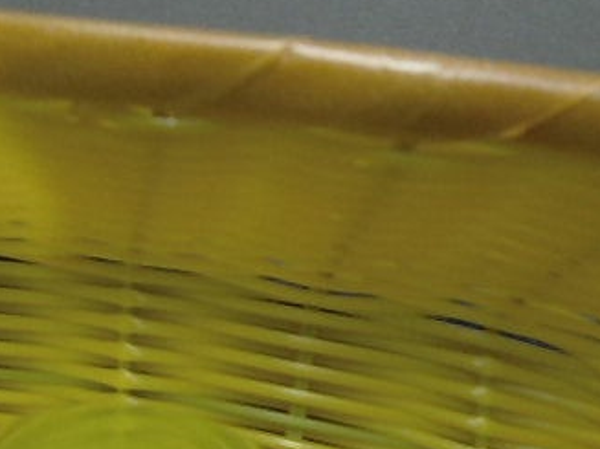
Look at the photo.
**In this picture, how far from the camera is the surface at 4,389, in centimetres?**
17.3 centimetres

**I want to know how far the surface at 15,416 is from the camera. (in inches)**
6.7 inches

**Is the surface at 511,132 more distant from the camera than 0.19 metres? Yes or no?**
no

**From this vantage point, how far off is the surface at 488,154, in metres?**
0.123 metres

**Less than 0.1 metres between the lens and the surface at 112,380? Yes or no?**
no

